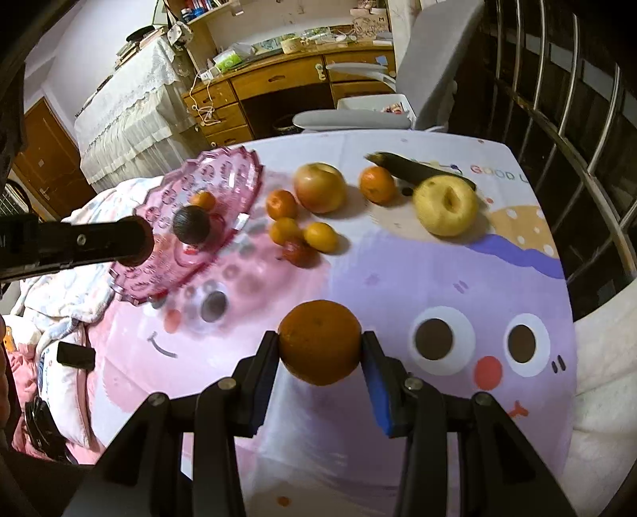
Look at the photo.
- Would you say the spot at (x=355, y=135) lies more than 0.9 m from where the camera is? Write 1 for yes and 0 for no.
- 0
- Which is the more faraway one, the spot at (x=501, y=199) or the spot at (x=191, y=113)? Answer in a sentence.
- The spot at (x=191, y=113) is more distant.
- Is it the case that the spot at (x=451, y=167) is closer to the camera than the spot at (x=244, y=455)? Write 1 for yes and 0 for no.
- 0
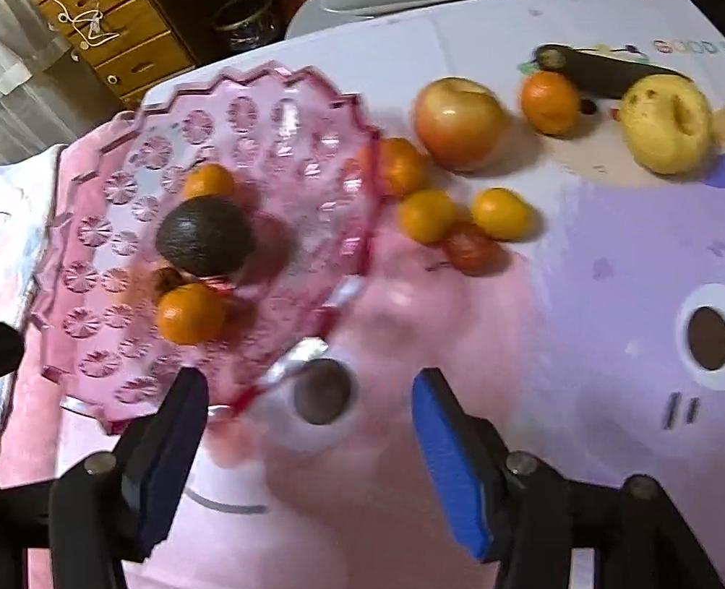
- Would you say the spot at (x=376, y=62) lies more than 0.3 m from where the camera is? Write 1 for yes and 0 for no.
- 1
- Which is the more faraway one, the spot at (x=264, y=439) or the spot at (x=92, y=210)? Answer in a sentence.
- The spot at (x=92, y=210) is more distant.
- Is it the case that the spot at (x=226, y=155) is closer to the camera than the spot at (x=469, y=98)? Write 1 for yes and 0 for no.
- 0
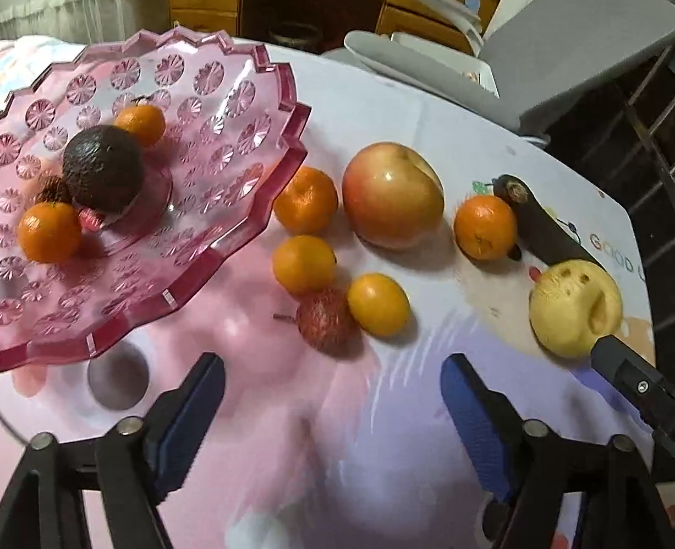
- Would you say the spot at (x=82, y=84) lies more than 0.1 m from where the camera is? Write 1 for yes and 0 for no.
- 1
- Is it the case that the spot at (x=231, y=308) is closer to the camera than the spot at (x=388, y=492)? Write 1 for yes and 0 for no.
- 0
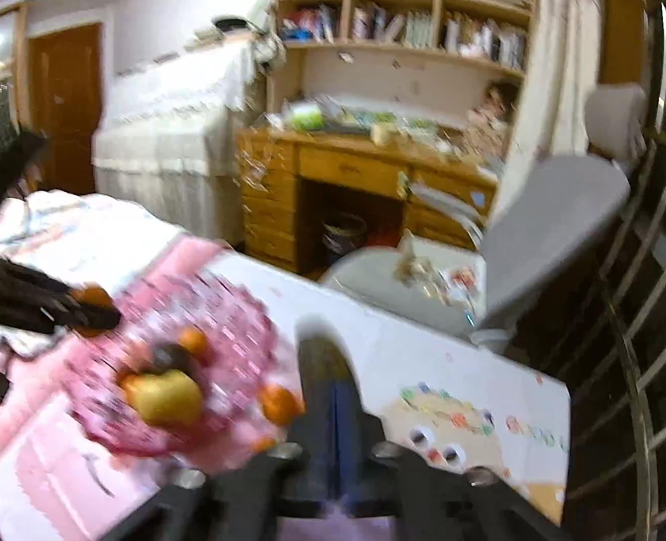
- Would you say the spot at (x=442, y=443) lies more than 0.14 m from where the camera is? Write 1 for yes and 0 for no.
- 1
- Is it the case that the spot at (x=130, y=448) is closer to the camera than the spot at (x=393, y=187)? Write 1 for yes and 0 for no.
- 1
